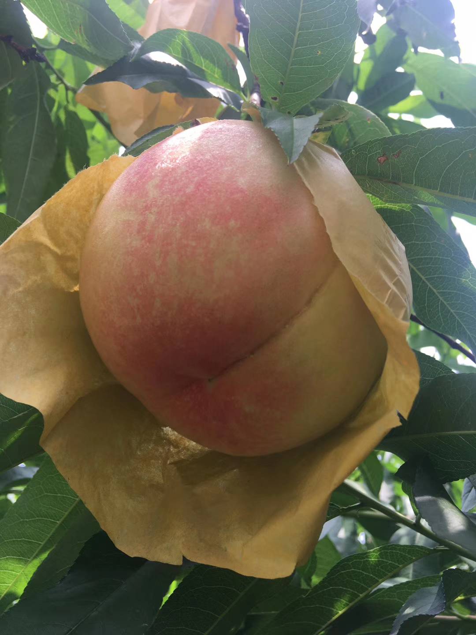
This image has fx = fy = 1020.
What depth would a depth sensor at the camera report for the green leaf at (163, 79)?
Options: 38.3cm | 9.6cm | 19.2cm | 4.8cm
38.3cm
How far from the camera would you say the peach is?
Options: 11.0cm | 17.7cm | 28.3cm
28.3cm
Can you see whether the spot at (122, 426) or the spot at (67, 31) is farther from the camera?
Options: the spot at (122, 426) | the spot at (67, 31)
the spot at (67, 31)
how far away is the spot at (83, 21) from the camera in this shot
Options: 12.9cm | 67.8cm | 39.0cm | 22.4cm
39.0cm
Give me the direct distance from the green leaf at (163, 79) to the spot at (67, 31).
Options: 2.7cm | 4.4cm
4.4cm
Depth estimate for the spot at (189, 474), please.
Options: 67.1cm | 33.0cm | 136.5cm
33.0cm
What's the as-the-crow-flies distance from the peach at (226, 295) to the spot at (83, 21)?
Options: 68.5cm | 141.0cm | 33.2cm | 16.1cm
16.1cm
